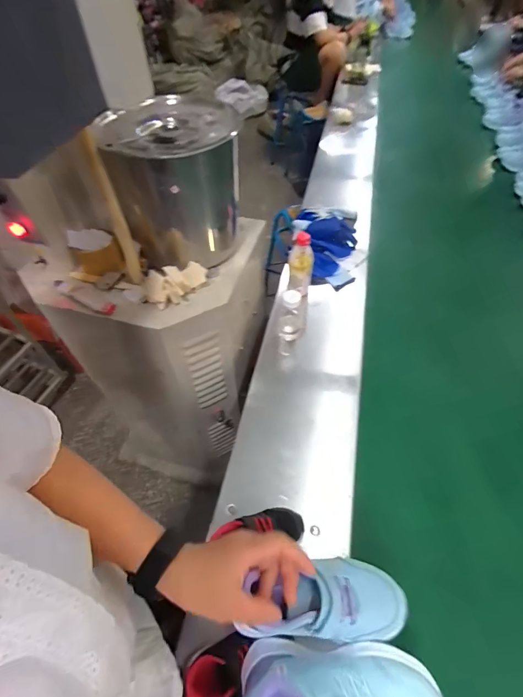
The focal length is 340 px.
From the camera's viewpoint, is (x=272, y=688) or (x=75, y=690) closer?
(x=75, y=690)

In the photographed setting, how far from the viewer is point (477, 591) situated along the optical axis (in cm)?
65.9

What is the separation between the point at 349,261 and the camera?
103.1 cm

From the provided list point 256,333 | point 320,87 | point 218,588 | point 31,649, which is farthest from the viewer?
point 320,87

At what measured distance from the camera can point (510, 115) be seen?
1544mm

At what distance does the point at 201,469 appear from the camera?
1.299 m

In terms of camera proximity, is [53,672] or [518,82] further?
[518,82]

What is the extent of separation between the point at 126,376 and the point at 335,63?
94.15 inches

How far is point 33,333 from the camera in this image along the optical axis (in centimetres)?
147.0

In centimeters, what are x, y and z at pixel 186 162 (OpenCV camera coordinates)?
(-12.1, -30.2, 55.5)

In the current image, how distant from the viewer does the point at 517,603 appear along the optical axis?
62.4cm

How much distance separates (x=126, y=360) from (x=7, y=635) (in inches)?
25.31

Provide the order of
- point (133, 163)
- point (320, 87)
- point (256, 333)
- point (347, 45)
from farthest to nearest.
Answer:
point (320, 87), point (347, 45), point (256, 333), point (133, 163)

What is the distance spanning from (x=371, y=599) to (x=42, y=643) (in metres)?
0.301

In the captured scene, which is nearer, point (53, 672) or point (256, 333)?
point (53, 672)

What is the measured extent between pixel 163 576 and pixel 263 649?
135 millimetres

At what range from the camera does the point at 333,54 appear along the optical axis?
2068 millimetres

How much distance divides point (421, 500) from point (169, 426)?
72.8 cm

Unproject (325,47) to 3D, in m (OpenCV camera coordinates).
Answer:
(0.382, -1.790, 2.034)

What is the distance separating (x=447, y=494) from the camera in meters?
0.760

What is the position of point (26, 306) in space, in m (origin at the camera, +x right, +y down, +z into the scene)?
(-0.980, -0.175, 1.423)

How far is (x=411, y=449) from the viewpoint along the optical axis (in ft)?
2.667

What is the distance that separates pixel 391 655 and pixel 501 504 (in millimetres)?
539
